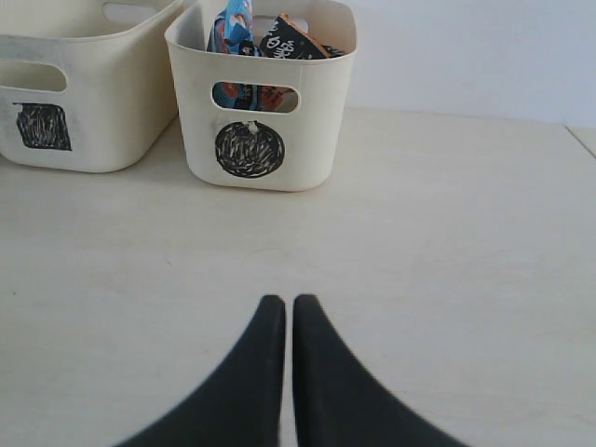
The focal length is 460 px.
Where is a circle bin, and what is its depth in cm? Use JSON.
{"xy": [299, 137], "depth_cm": 43.0}
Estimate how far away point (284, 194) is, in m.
0.475
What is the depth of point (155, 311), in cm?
34.1
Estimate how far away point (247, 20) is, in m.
0.475
